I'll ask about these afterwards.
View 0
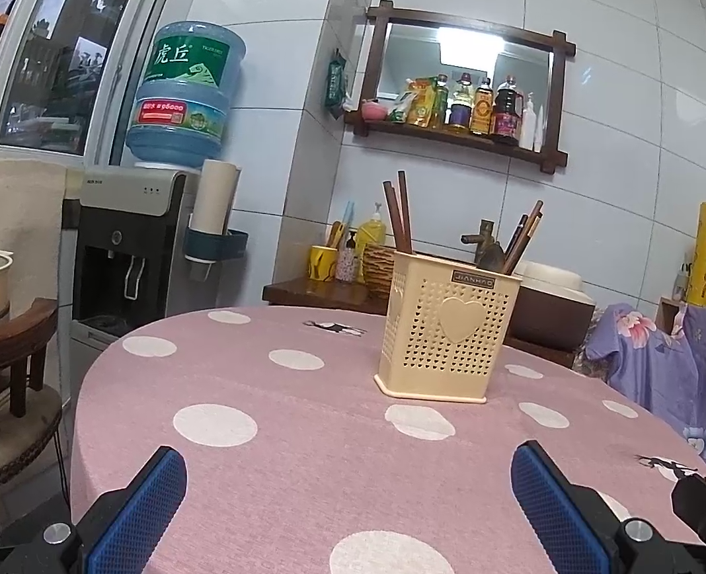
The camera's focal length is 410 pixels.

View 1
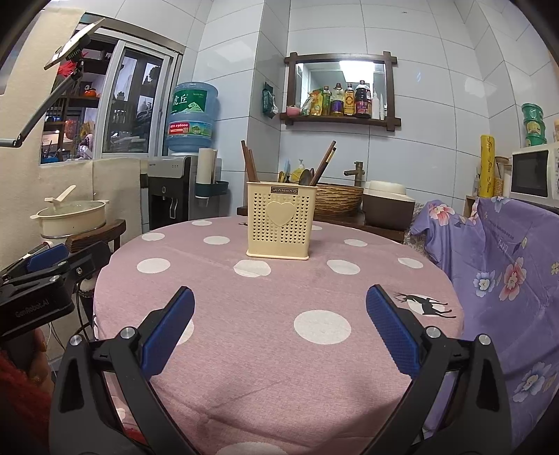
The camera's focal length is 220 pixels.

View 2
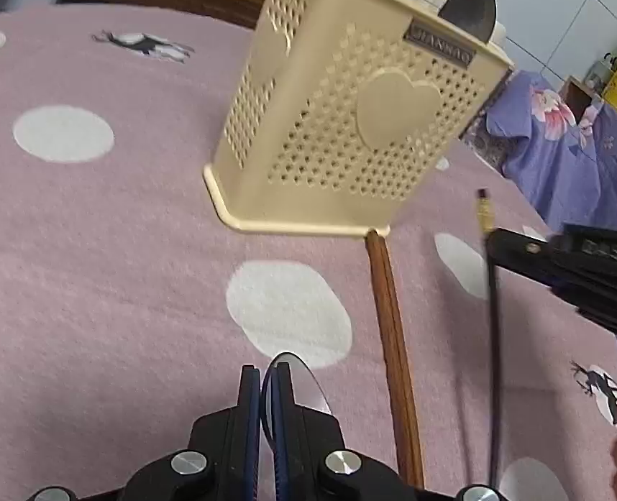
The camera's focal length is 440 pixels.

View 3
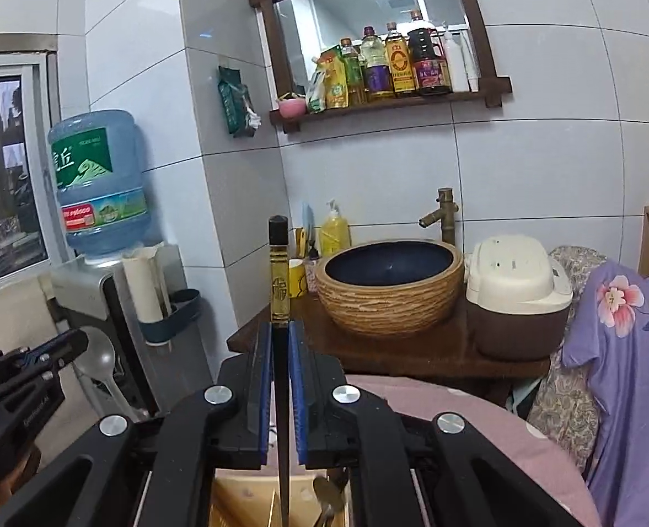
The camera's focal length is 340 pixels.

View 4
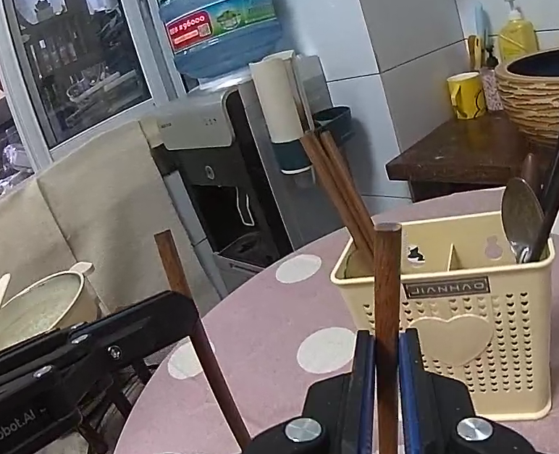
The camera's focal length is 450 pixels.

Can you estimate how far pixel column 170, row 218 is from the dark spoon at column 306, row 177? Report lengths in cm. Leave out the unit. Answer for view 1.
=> 83
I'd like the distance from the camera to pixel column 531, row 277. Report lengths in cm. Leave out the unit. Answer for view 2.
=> 23
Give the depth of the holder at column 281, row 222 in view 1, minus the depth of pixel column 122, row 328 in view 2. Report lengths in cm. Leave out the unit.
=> 25
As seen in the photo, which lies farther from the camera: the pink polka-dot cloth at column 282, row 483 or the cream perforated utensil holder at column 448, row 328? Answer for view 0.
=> cream perforated utensil holder
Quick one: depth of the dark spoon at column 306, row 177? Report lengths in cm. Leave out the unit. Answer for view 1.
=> 45
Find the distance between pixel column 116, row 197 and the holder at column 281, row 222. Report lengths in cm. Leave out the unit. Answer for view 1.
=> 95
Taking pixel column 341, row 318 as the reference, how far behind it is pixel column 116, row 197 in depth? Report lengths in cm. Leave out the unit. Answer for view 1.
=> 60
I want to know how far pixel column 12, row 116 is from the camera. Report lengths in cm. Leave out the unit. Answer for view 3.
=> 65
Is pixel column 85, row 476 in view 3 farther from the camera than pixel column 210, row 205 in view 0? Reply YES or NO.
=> NO
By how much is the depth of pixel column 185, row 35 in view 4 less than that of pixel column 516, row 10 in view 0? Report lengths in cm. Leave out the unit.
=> 32
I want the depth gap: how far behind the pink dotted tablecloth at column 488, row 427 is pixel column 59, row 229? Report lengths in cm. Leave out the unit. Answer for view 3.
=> 38
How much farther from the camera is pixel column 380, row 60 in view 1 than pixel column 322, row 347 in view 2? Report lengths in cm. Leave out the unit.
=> 74
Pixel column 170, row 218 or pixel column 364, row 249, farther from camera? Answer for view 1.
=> pixel column 170, row 218
